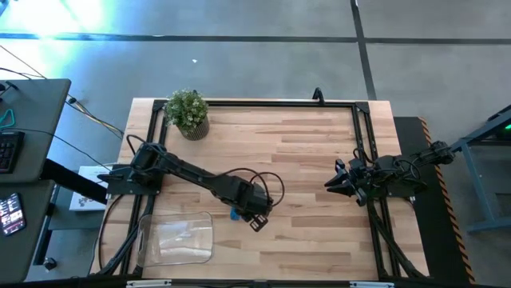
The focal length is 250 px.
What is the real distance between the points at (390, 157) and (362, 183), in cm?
12.2
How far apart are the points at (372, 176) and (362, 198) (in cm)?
10.5
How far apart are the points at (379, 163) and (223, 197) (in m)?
0.488
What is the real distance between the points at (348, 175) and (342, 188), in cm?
5.0
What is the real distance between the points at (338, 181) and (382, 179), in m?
0.144
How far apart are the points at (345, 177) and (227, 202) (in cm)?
42.7
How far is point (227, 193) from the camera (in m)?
0.683
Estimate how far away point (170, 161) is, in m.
0.654
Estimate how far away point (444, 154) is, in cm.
87.3
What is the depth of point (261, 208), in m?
0.720
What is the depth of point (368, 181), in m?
0.836
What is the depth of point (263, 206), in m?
0.719
